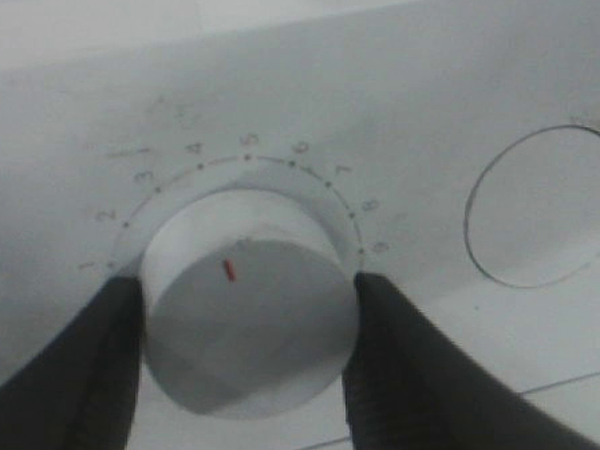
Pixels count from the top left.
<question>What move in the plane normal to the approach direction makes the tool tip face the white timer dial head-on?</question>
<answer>To face the white timer dial head-on, the hand should translate 0.0 inches to the right and 0.4 inches up.</answer>
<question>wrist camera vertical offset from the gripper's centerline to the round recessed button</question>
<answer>Aligning the fingers with the round recessed button, as seen in the wrist camera, takes a vertical move of 0.6 inches up.</answer>
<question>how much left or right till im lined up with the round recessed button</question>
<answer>Measured sideways from the fingers, the position of the round recessed button is 2.4 inches to the right.</answer>
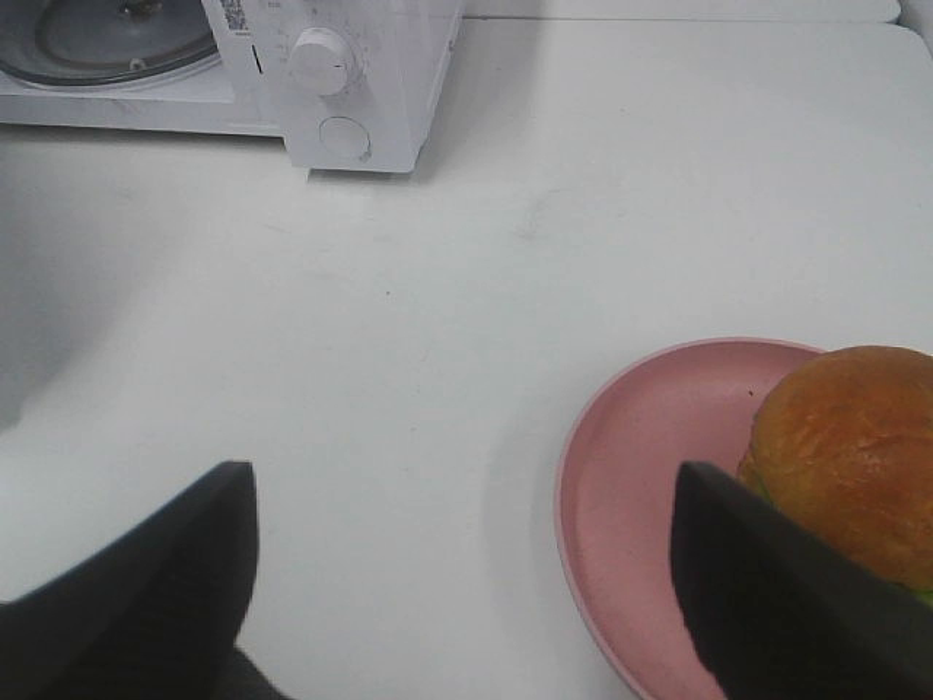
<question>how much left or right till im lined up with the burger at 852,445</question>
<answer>Measured sideways from the fingers, the position of the burger at 852,445 is 5.9 inches to the right.</answer>
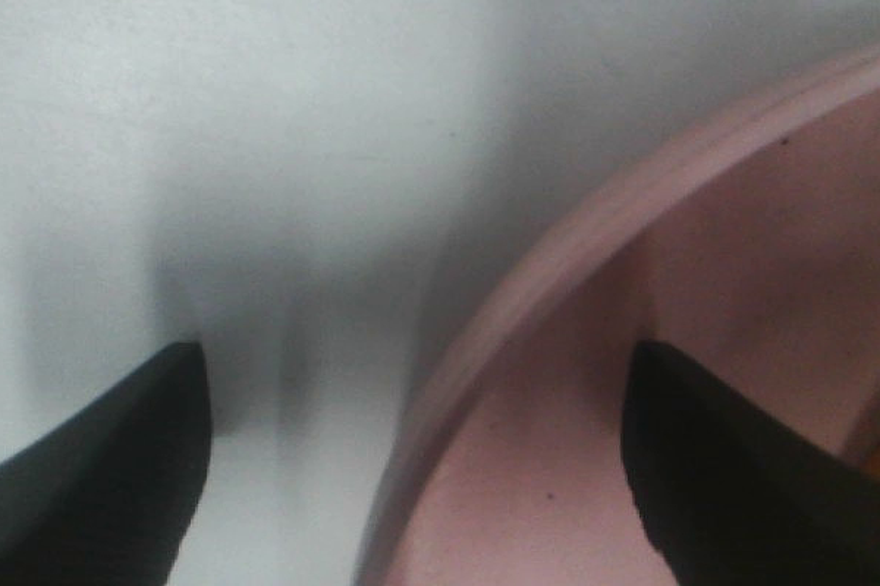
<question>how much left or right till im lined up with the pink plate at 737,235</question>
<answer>Measured sideways from the fingers, the position of the pink plate at 737,235 is 2.0 inches to the right.</answer>
